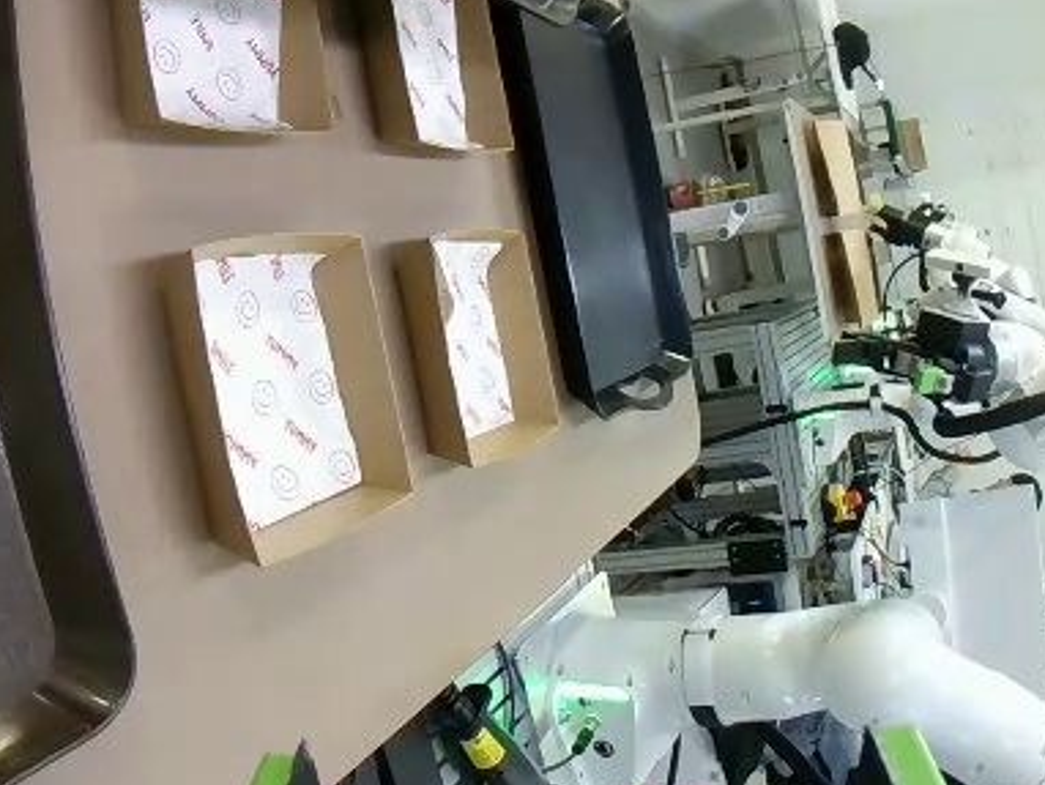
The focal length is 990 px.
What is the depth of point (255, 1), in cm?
47.2
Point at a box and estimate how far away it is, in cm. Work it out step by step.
Location: (340, 274)
Endpoints: (257, 240), (319, 542)
Size in the image = sqrt((319 - 257)^2 + (542 - 240)^2) = 308 px
True size ≈ 15.5 cm
Distance from the camera = focal length * true size / size in the image = 990 * 15.5 / 308 = 49.8 cm
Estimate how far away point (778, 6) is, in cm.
372.8
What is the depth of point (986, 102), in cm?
432.9
